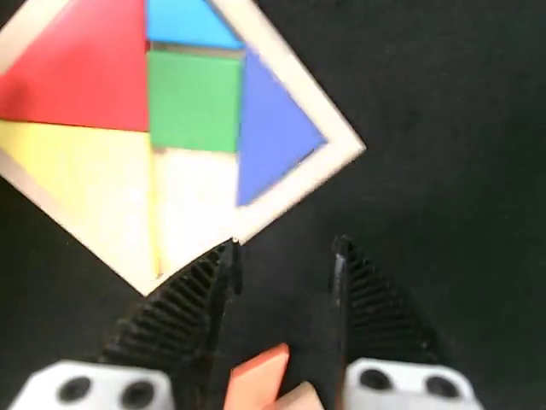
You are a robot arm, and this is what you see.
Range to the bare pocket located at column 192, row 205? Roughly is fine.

That's 7 inches.

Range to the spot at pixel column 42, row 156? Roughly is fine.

That's 6 inches.

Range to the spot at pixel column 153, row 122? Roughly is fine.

That's 6 inches.

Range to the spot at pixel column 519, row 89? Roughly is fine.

That's 6 inches.

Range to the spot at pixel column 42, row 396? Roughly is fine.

That's 3 inches.

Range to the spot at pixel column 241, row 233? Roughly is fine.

That's 7 inches.

